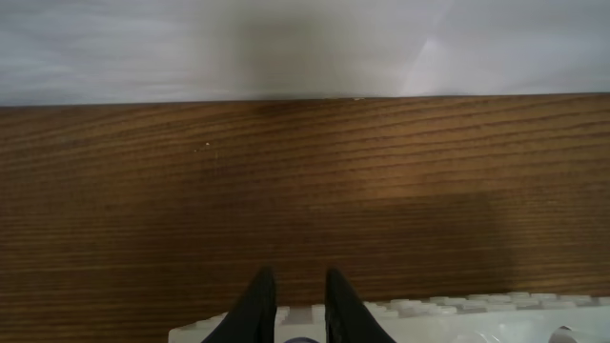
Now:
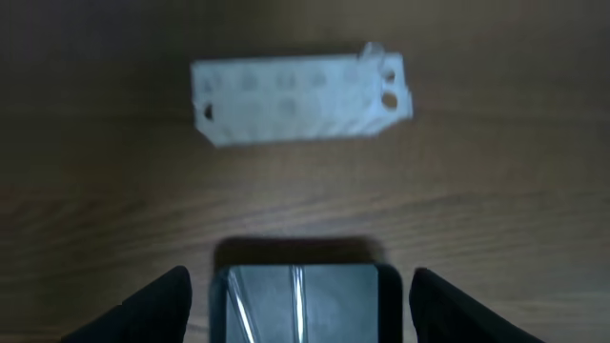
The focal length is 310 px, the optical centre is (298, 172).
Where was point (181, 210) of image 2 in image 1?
out of view
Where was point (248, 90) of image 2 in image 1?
out of view
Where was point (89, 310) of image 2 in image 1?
out of view
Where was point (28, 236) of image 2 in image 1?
out of view
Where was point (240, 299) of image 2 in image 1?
out of view
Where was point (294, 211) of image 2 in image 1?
out of view
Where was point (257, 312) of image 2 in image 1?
out of view
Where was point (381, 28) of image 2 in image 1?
[515, 157]
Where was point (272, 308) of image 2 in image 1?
out of view
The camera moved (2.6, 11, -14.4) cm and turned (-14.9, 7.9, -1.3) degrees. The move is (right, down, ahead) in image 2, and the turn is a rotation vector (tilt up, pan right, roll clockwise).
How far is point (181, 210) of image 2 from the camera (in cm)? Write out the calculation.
Match in image 1: out of view, so can't triangulate
Estimated depth: about 32.9 cm
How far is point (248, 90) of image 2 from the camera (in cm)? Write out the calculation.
Match in image 1: out of view, so can't triangulate
Estimated depth: about 26.0 cm
